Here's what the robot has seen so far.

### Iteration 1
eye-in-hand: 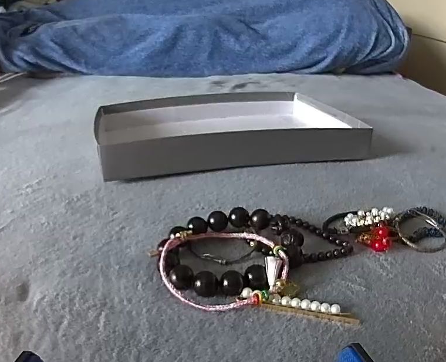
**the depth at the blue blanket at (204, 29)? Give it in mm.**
Somewhere near 1001mm.


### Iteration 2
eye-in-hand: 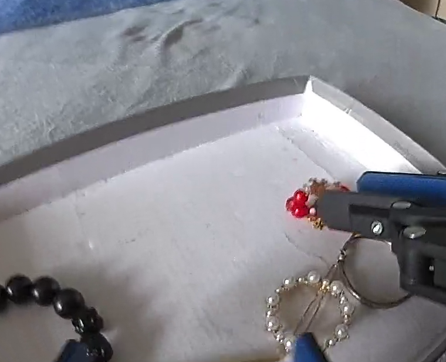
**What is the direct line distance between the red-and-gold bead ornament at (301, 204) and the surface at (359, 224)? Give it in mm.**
They're about 48mm apart.

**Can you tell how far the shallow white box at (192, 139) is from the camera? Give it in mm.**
Maybe 235mm.

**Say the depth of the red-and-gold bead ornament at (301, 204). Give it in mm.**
186mm or so.


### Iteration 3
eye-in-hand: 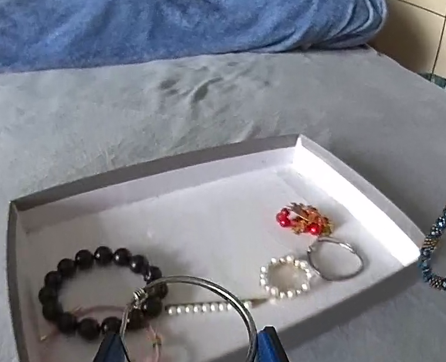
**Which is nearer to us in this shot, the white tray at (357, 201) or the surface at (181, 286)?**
Closer: the surface at (181, 286)

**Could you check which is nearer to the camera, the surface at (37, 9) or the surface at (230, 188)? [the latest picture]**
It looks like the surface at (230, 188) is nearer.

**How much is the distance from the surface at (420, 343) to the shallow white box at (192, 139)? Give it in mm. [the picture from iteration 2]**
Around 179mm.

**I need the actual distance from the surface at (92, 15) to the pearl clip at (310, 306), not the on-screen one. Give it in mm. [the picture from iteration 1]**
That's roughly 1276mm.

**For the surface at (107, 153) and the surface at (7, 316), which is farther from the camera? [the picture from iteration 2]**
The surface at (107, 153) is deeper.

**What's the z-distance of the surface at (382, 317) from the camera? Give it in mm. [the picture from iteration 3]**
Its depth is about 232mm.

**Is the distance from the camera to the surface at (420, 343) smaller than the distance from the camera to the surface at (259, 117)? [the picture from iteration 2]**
Yep.

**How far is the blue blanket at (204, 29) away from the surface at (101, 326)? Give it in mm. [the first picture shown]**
983mm

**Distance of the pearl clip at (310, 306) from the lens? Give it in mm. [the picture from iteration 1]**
183mm or so.

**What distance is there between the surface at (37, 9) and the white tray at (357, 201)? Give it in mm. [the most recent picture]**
Just about 787mm.

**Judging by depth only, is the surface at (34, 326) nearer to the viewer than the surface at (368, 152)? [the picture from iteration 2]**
Yep.

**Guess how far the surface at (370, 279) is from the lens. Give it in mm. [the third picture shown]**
I'd say 262mm.

